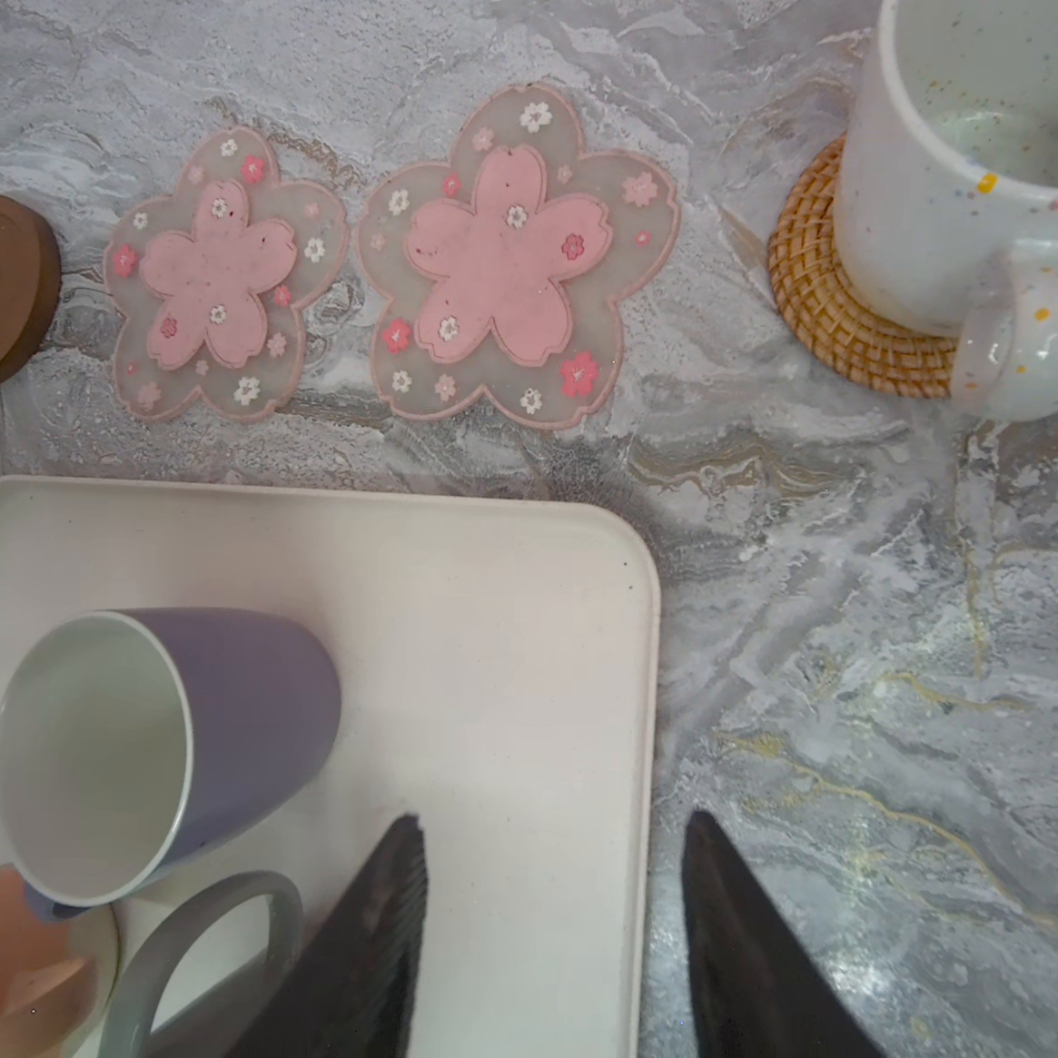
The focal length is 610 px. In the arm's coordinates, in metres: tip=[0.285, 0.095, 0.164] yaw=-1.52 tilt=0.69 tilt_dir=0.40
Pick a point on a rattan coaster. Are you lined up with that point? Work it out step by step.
Rattan coaster: at (892, 360)
Where the gripper would land if it went straight down: (646, 710)
Error right in the picture ≈ 0.094 m
Error up in the picture ≈ 0.118 m
Picture right, in the arm's axes = (cos(yaw), sin(yaw)) = (cos(-1.52), sin(-1.52)) = (0.051, -0.999)
Picture up, in the arm's axes = (-sin(yaw), cos(yaw)) = (0.999, 0.051)
Move = error right · picture right + error up · picture up = 0.094 · (0.051, -0.999) + 0.118 · (0.999, 0.051) = (0.123, -0.088) m
Target = tip + move = (0.285, 0.095) + (0.123, -0.088) = (0.408, 0.007) m
Length of the move = √(0.123² + (-0.088)²) = 0.151 m
Lined up (within 0.02 m)? 0.151 ≥ 0.02, so no
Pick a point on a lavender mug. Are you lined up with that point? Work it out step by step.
Lavender mug: at (190, 707)
Where the gripper would land if it went straight down: (646, 710)
Error right in the picture ≈ -0.135 m
Error up in the picture ≈ 0.007 m
Picture right, in the arm's axes = (cos(yaw), sin(yaw)) = (cos(-1.52), sin(-1.52)) = (0.051, -0.999)
Picture up, in the arm's axes = (-sin(yaw), cos(yaw)) = (0.999, 0.051)
Move = error right · picture right + error up · picture up = -0.135 · (0.051, -0.999) + 0.007 · (0.999, 0.051) = (0.000, 0.135) m
Target = tip + move = (0.285, 0.095) + (0.000, 0.135) = (0.285, 0.230) m
Length of the move = √(0.000² + 0.135²) = 0.135 m
Lined up (within 0.02 m)? 0.135 ≥ 0.02, so no
